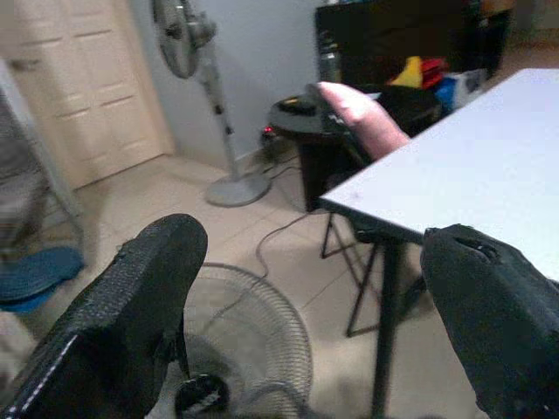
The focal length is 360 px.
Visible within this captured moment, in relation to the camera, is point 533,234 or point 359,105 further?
point 359,105

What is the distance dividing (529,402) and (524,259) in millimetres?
27

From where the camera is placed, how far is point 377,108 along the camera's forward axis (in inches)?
34.90

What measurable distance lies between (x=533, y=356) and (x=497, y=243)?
1.02 inches

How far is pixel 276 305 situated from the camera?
65.8cm

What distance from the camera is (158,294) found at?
0.070 meters

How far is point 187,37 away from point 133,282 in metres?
1.445

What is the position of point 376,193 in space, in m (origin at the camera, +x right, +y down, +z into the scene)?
(0.123, -0.023, 0.468)

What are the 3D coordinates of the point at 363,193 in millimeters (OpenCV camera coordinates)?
(106, -23, 471)

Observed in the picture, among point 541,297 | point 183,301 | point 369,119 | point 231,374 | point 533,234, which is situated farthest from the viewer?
point 369,119

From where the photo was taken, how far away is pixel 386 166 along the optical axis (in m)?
0.531

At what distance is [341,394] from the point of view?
84.7 centimetres

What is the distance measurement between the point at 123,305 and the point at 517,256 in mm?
78

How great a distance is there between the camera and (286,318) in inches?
25.71

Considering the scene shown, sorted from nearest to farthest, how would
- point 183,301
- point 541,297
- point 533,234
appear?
point 541,297
point 183,301
point 533,234

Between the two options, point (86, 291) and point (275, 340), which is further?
point (275, 340)

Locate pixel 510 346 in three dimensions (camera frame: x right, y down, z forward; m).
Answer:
(0.043, 0.026, 0.067)

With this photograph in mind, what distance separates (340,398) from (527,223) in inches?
25.58

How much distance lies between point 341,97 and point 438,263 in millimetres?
859

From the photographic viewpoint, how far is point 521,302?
0.213 feet

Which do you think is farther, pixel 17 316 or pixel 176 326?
pixel 17 316

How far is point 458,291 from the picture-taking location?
8.3 centimetres

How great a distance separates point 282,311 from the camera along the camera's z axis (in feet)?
2.150
